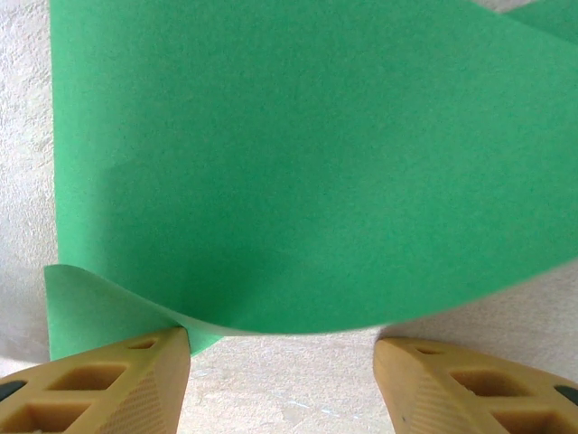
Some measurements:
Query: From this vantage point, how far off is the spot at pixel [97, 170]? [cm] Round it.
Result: around 7cm
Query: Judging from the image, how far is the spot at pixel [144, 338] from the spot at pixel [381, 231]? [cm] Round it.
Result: around 6cm
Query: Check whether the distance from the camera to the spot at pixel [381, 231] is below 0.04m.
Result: no
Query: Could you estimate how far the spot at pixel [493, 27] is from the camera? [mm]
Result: around 45mm
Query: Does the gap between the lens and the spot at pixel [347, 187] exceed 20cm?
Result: no
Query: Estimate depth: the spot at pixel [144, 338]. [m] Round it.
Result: around 0.08m
